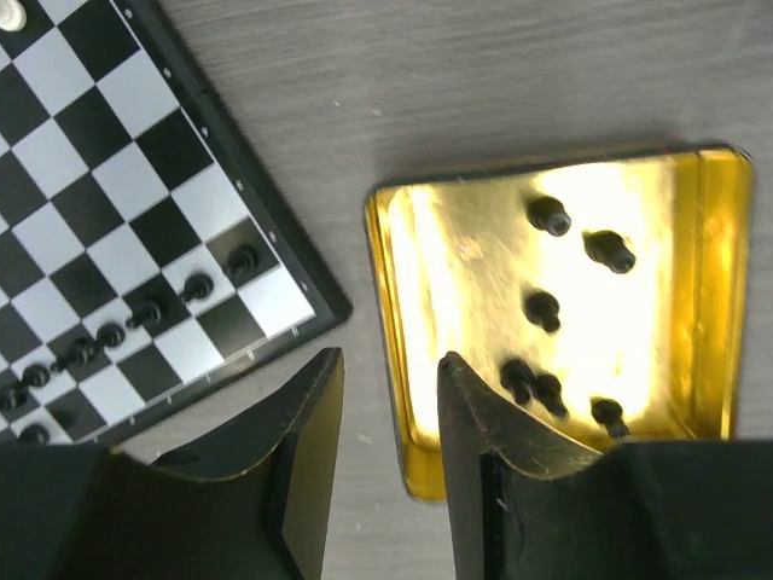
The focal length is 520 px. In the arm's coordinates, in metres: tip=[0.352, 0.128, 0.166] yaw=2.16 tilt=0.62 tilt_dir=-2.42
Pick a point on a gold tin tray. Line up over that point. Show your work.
Gold tin tray: at (643, 349)
Where the gripper would land: (416, 260)
Offset right in the image: about 0.129 m
Offset up in the image: about -0.051 m
Image right, in the arm's axes = (cos(yaw), sin(yaw)) = (cos(2.16), sin(2.16)) = (-0.556, 0.831)
Image up, in the arm's axes = (-sin(yaw), cos(yaw)) = (-0.831, -0.556)
Move = offset right * image right + offset up * image up = 0.129 * (-0.556, 0.831) + (-0.051) * (-0.831, -0.556) = (-0.029, 0.136) m
Target = tip + move = (0.352, 0.128) + (-0.029, 0.136) = (0.323, 0.264) m
Length of the move = sqrt((-0.029)^2 + 0.136^2) = 0.139 m
Lined up before moving (within 0.02 m)? 0.139 >= 0.02, so no
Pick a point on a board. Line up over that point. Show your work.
Board: at (85, 192)
Where the gripper would land: (416, 260)
Offset right in the image: about -0.181 m
Offset up in the image: about 0.038 m
Image right, in the arm's axes = (cos(yaw), sin(yaw)) = (cos(2.16), sin(2.16)) = (-0.556, 0.831)
Image up, in the arm's axes = (-sin(yaw), cos(yaw)) = (-0.831, -0.556)
Move = offset right * image right + offset up * image up = -0.181 * (-0.556, 0.831) + 0.038 * (-0.831, -0.556) = (0.069, -0.172) m
Target = tip + move = (0.352, 0.128) + (0.069, -0.172) = (0.421, -0.044) m
Length of the move = sqrt(0.069^2 + (-0.172)^2) = 0.185 m
Lined up before moving (within 0.02 m)? 0.185 >= 0.02, so no
